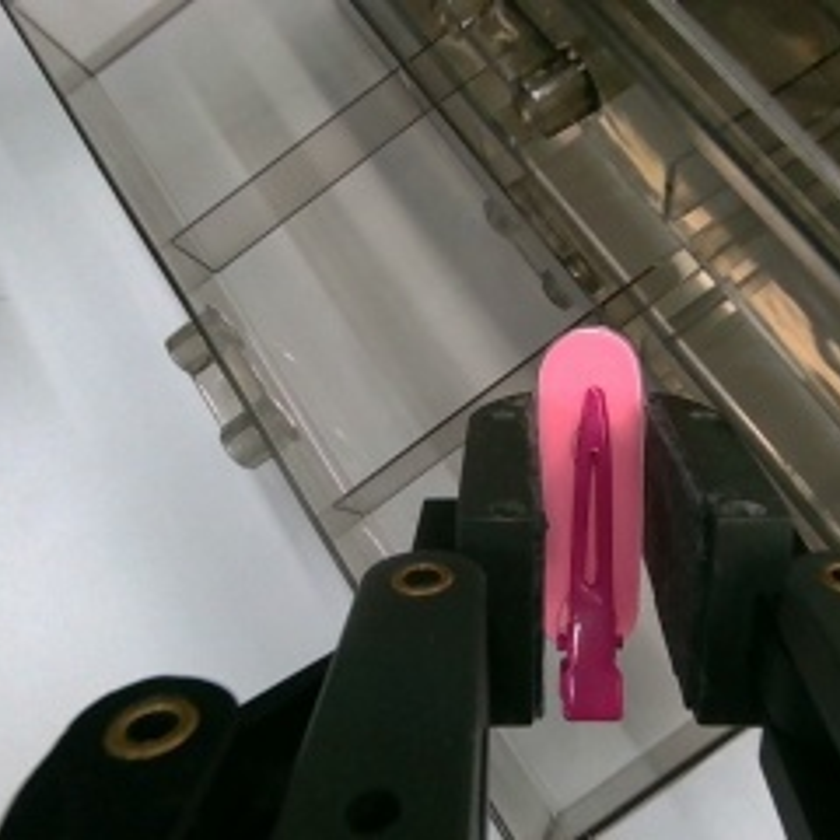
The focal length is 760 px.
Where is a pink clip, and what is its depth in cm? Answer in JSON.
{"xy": [589, 397], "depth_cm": 9.8}
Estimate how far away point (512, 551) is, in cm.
7.6
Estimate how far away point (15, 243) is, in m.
0.228
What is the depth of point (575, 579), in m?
0.096
